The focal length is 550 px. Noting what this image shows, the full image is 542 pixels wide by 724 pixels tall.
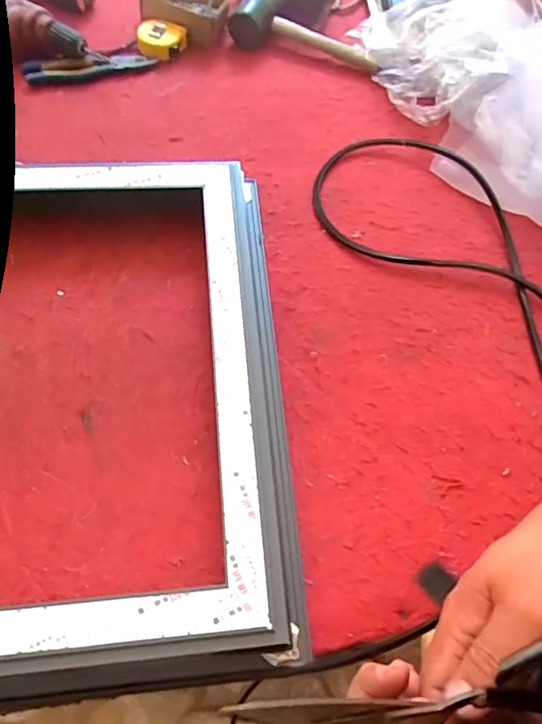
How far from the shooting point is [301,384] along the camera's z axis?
2.017ft

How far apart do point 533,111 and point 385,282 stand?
0.350 meters

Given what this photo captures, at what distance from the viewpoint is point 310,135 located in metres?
0.818

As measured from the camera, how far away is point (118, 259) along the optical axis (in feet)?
2.215

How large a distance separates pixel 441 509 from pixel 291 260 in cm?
34.3

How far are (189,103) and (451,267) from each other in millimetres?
466

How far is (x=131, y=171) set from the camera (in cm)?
66.4

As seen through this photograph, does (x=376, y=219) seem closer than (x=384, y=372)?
No

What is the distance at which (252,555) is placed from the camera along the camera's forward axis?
1.518ft

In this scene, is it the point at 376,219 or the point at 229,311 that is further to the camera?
the point at 376,219

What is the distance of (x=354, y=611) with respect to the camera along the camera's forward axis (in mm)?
503

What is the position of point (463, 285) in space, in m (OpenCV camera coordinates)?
(0.242, -0.096, 0.689)

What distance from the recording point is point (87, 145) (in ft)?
2.500

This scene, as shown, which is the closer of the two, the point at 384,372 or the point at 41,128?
the point at 384,372

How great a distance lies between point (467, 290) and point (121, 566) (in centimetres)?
50.7

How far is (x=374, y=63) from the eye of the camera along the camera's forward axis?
89.6 centimetres

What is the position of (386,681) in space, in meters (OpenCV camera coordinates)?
(0.069, 0.192, 0.330)

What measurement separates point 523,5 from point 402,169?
303mm

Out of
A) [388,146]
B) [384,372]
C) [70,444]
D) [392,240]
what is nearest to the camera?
[70,444]

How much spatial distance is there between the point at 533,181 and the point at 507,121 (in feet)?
0.353

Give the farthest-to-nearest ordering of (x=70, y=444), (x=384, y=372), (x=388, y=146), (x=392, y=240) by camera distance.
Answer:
(x=388, y=146) → (x=392, y=240) → (x=384, y=372) → (x=70, y=444)

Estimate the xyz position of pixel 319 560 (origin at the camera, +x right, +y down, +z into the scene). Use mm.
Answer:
(46, 189, 521)

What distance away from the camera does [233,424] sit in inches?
20.43
